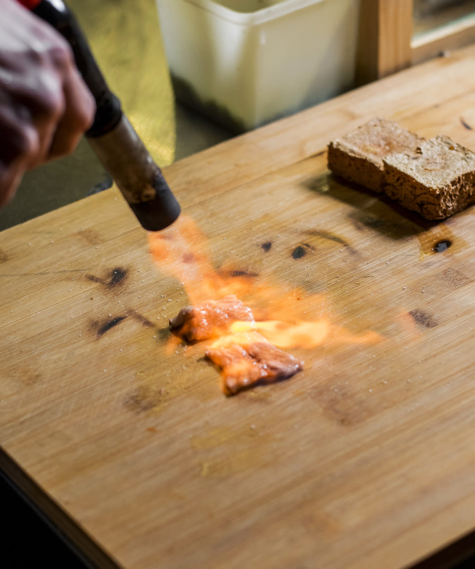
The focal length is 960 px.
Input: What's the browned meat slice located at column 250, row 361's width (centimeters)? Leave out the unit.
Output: 3.2
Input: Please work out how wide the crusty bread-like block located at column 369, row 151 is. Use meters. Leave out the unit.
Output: 0.061
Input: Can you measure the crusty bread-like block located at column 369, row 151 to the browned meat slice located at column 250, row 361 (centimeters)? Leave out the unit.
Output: 20.2
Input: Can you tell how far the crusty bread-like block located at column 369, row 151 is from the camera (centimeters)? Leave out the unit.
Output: 66.4
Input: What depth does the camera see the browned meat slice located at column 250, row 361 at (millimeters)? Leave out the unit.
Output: 539
